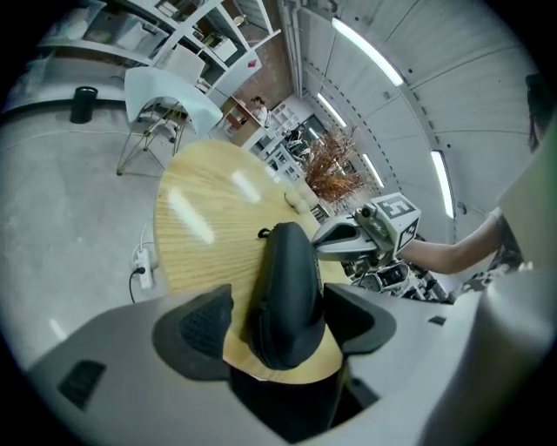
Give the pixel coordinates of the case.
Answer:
(283, 296)

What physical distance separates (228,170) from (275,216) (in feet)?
0.43

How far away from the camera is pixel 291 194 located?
384 mm

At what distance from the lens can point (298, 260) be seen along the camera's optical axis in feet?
0.38

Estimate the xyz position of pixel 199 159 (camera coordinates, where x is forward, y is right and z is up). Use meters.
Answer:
(0.172, -0.122, 0.094)

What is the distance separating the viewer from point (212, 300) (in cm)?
6.8

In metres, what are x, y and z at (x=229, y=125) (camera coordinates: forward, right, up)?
(2.524, -1.158, 2.227)

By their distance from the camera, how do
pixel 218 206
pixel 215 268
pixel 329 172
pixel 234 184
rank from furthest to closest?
pixel 329 172 > pixel 234 184 > pixel 218 206 > pixel 215 268

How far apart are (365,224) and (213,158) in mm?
292

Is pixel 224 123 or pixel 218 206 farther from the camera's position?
pixel 224 123

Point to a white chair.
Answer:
[165, 95]

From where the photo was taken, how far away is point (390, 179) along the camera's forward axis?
10.311ft

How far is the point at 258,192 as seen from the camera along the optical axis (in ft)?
0.91

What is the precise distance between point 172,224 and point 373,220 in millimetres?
271

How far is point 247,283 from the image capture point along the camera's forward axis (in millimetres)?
130

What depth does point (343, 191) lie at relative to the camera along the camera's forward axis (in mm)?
346

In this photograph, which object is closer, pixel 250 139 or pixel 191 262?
pixel 191 262

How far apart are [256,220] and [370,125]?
3877 mm

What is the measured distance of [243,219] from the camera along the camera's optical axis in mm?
185
